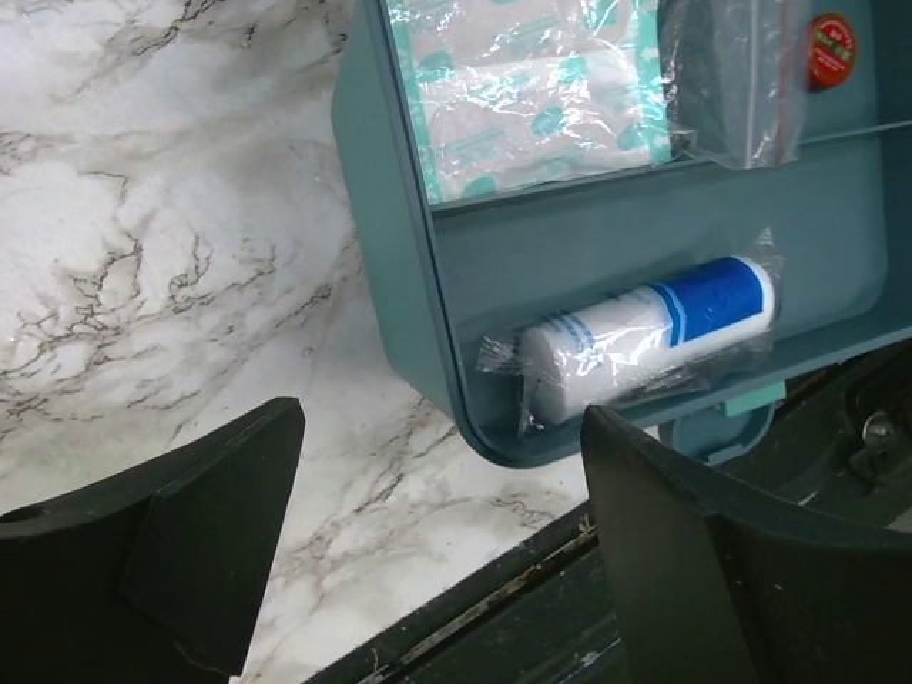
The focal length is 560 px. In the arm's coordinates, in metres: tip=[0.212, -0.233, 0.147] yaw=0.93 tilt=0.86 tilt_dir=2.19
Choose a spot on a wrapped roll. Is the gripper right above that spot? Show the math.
Wrapped roll: at (649, 331)
Where the gripper would land: (358, 370)
Offset right in the picture ≈ 0.067 m
Offset up in the picture ≈ 0.022 m
Picture right, in the arm's axes = (cos(yaw), sin(yaw)) = (cos(0.93), sin(0.93)) = (0.598, 0.802)
Picture up, in the arm's axes = (-sin(yaw), cos(yaw)) = (-0.802, 0.598)
Move = offset right × picture right + offset up × picture up = 0.067 × (0.598, 0.802) + 0.022 × (-0.802, 0.598) = (0.022, 0.067) m
Goal = tip + move = (0.212, -0.233) + (0.022, 0.067) = (0.234, -0.166) m
Distance to move = √(0.022² + 0.067²) = 0.071 m
Lined up (within 0.02 m)? 0.071 ≥ 0.02, so no
